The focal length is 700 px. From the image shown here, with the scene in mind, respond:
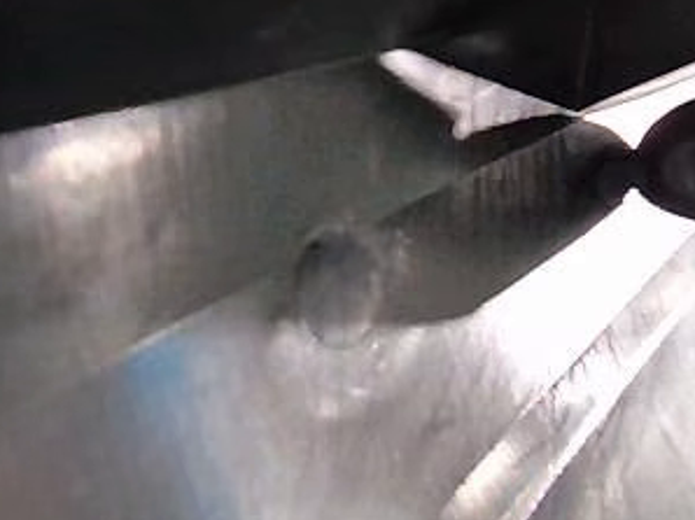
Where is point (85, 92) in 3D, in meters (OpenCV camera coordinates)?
(-0.021, -0.014, 0.059)

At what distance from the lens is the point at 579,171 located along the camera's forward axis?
9.1cm

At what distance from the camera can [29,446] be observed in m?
0.097

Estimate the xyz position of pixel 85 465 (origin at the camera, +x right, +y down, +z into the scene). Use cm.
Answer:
(-3.3, 2.6, 9.8)

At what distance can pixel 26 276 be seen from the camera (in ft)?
0.322

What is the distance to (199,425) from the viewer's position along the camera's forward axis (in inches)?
4.11

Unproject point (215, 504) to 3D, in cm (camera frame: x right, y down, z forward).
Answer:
(-1.7, 3.3, 10.2)

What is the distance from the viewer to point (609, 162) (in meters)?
0.096

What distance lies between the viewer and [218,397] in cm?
10.6

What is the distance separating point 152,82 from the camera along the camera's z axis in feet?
0.230

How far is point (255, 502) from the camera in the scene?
4.04 inches

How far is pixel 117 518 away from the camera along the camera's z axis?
0.098 meters
